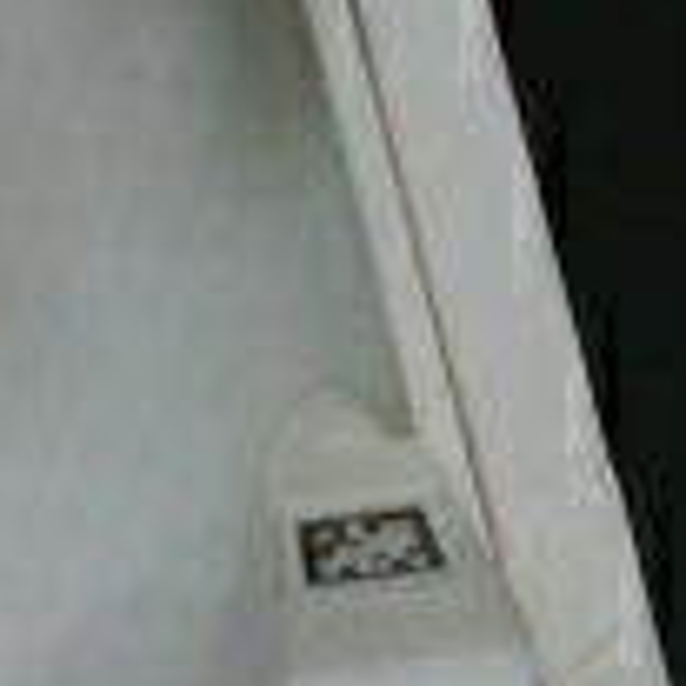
[request] Judge whether the spot at pixel (442, 76) lies more than 8.5 cm away from the camera. (Y/N)
[reply] Y
[request] Judge whether the spot at pixel (343, 176) lies more than 10 cm away from the camera. (Y/N)
[reply] Y
[request] Judge whether the spot at pixel (562, 556) lies more than 8.8 cm away from the camera. (Y/N)
[reply] Y
[request] Judge whether the spot at pixel (196, 249) lies more than 10 cm away from the camera. (Y/N)
[reply] Y
[request] Judge whether the spot at pixel (309, 562) lies more than 7 cm away from the camera. (Y/N)
[reply] Y
[request] Judge whether the spot at pixel (9, 589) lies more than 10 cm away from the camera. (Y/N)
[reply] Y
